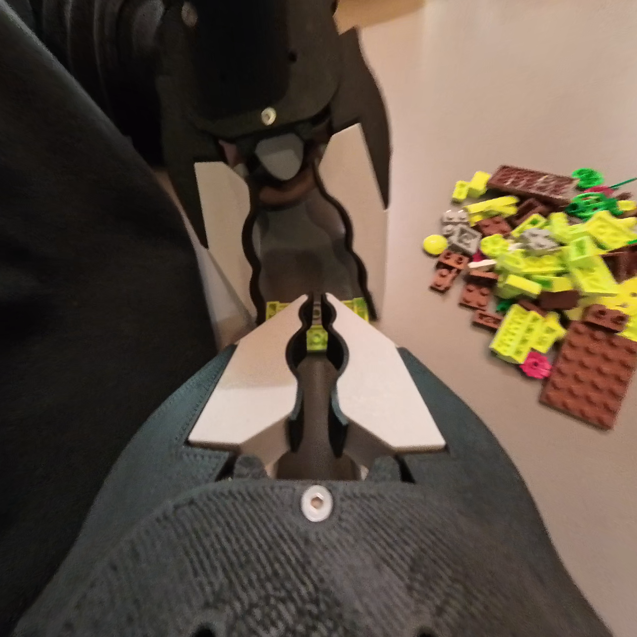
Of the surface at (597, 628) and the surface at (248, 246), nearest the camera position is the surface at (597, 628).
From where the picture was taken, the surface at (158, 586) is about 1.6 inches away.
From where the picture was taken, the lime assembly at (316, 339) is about 6.7 inches away.
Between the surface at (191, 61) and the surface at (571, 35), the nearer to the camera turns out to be the surface at (191, 61).
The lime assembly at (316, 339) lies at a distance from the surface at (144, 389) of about 3.7 inches.
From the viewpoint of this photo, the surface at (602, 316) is 5.5 inches away.
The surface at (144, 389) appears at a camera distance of 5.0 inches.
